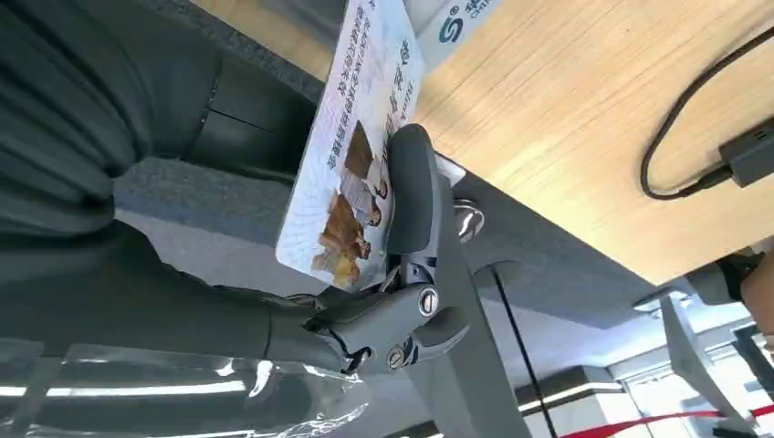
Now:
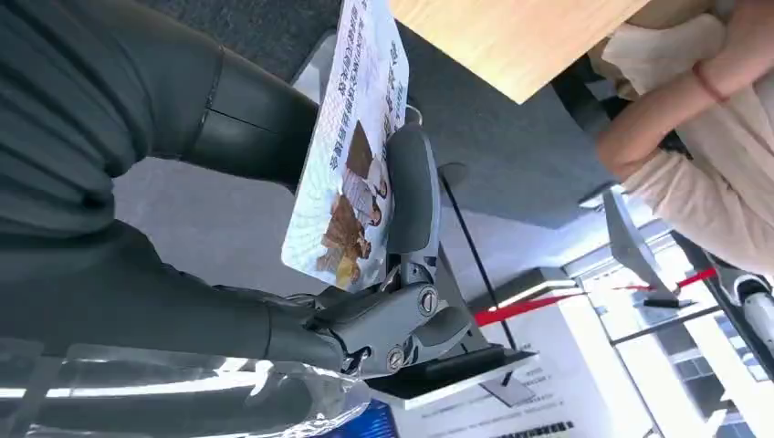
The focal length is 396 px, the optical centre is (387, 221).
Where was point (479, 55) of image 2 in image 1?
[637, 249]
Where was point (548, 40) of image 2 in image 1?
[712, 237]
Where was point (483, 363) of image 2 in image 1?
out of view
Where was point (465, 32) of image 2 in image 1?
[633, 234]
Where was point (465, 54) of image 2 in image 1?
[624, 249]
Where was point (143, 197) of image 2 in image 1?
[201, 273]
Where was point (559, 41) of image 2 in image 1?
[724, 237]
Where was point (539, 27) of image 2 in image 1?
[708, 228]
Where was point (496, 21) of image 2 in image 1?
[667, 225]
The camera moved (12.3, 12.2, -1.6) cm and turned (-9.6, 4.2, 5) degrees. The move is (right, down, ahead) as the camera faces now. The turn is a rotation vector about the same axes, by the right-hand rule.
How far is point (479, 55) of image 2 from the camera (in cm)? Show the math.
In image 1: (637, 249)
Lens distortion: small
With the camera's turn undone = (637, 249) rotated by (9.6, -4.2, -5) degrees = (598, 163)
Disparity in x = 598 - 479 = 119 px
Pixels from centre = 598 - 387 = 211 px
Depth = (focal length * move right - pixels from centre * move ahead) / disparity = (396 * 12.3 - 211 * (-1.6)) / 119 = (4870.8 - (-337.6)) / 119 = 5208.4 / 119 = 43.8 cm
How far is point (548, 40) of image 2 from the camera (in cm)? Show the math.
In image 1: (712, 237)
Lens distortion: small
With the camera's turn undone = (712, 237) rotated by (9.6, -4.2, -5) degrees = (667, 145)
Disparity in x = 667 - 548 = 119 px
Pixels from centre = 667 - 387 = 280 px
Depth = (focal length * move right - pixels from centre * move ahead) / disparity = (396 * 12.3 - 280 * (-1.6)) / 119 = (4870.8 - (-448)) / 119 = 5318.8 / 119 = 44.7 cm
